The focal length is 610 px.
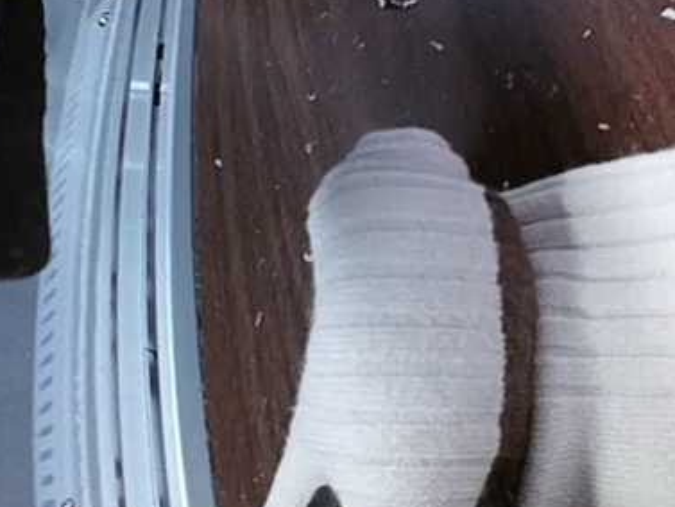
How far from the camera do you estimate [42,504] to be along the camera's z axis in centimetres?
23.8

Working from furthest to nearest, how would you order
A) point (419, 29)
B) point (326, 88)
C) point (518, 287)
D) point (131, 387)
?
1. point (131, 387)
2. point (326, 88)
3. point (419, 29)
4. point (518, 287)

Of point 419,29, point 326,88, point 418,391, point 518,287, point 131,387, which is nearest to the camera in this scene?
point 418,391

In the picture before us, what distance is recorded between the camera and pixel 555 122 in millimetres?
115

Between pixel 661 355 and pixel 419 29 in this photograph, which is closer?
pixel 661 355

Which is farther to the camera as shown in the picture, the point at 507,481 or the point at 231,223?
the point at 231,223

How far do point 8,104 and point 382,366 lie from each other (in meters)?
0.067

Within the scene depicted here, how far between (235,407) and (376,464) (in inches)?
3.66

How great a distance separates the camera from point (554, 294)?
10.0 cm

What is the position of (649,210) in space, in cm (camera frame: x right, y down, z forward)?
(5.2, -0.6, 9.2)

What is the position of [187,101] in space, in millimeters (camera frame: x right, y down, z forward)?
(-61, -59, 233)

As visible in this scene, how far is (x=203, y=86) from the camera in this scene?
8.89 inches

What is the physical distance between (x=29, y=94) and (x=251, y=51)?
13.0cm

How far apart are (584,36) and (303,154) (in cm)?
8.4

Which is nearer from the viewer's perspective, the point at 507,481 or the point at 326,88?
the point at 507,481

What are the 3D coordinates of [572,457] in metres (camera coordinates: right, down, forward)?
(0.036, 0.033, 0.089)

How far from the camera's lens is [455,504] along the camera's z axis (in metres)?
0.077

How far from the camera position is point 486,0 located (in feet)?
0.446

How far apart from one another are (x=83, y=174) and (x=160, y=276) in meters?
0.112

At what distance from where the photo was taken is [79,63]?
352 mm

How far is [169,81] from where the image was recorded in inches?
9.82

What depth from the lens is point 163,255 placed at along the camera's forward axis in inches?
8.26

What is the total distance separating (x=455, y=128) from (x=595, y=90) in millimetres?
34
